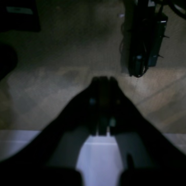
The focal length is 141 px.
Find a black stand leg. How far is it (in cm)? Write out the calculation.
Location: (144, 38)
Edges: (131, 37), (162, 40)
Apparent size = sqrt((162 - 131)^2 + (40 - 37)^2) = 31 px
True size ≈ 12.3 cm
Distance = focal length * true size / apparent size = 141 * 12.3 / 31 = 55.9 cm
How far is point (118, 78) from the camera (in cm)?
76.4
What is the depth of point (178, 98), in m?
0.852
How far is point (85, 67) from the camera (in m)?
0.719
